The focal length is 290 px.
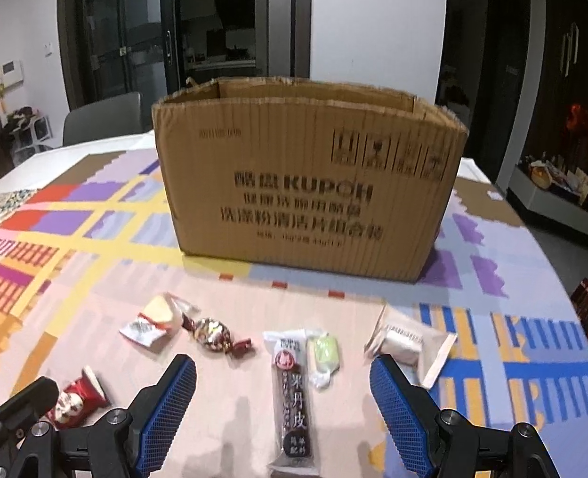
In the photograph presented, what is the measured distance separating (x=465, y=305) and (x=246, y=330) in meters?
0.20

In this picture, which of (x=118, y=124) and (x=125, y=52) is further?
(x=125, y=52)

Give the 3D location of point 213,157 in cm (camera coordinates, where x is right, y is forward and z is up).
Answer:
(-5.9, 20.7, 6.2)

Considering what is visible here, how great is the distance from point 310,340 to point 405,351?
0.235 feet

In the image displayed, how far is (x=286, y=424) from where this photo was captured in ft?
0.46

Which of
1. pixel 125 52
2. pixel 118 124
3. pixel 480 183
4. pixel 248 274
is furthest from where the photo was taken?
pixel 125 52

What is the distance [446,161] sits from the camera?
179 mm

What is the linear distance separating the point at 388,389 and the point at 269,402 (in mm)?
102

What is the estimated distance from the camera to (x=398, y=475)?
12.5 cm

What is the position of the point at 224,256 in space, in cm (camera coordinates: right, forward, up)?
(-6.6, 27.1, -1.6)

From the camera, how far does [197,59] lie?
3.12 metres

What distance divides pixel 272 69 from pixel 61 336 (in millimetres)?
1562

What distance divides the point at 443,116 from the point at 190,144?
20.5 cm

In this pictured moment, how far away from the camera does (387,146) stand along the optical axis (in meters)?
0.18

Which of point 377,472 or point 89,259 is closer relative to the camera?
point 377,472

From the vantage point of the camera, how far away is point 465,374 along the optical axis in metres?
0.18

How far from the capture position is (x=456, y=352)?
0.20 meters

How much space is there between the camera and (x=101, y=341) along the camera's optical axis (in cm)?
19.3

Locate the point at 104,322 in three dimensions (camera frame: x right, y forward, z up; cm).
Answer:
(-16.7, 20.9, -6.8)

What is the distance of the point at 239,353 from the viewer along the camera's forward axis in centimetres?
19.7

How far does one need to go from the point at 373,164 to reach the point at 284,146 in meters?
0.06

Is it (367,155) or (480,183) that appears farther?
(480,183)

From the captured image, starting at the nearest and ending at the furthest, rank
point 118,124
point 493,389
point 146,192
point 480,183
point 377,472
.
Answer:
point 377,472 → point 493,389 → point 146,192 → point 480,183 → point 118,124
